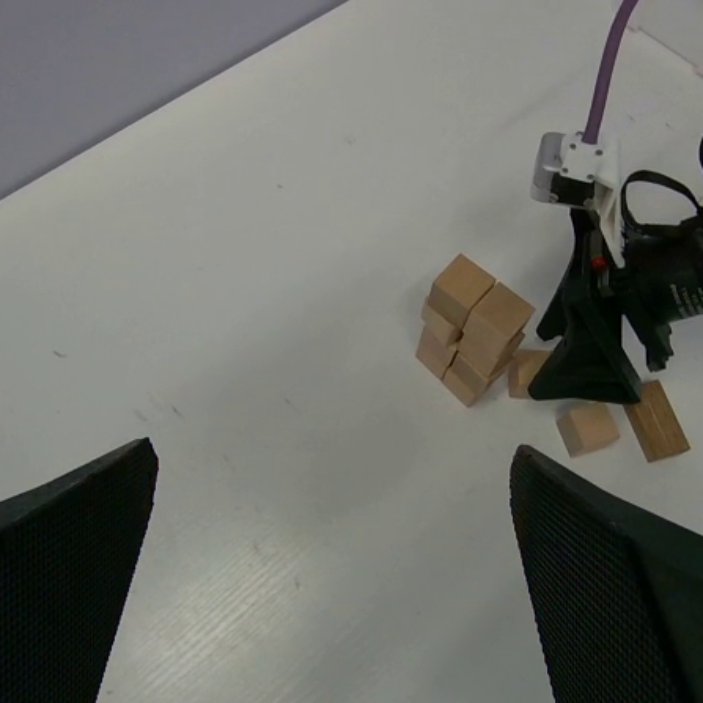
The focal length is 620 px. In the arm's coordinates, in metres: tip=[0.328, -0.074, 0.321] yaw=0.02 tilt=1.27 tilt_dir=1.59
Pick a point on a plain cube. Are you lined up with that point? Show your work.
Plain cube: at (587, 428)
Where the gripper would land if lowered vertically: (343, 573)
Gap right in the picture ~ 0.178 m
Gap up in the picture ~ 0.101 m
Picture right, in the arm's axes = (cos(yaw), sin(yaw)) = (cos(0.02), sin(0.02)) = (1.000, 0.020)
Picture up, in the arm's axes = (-sin(yaw), cos(yaw)) = (-0.020, 1.000)
Move = gap right * picture right + gap up * picture up = 0.178 * (1.000, 0.020) + 0.101 * (-0.020, 1.000) = (0.176, 0.105) m
Goal = tip + move = (0.328, -0.074) + (0.176, 0.105) = (0.504, 0.031) m
Distance to move = sqrt(0.176**2 + 0.105**2) = 0.205 m
Lined up (within 0.02 m)? 0.205 >= 0.02, so no
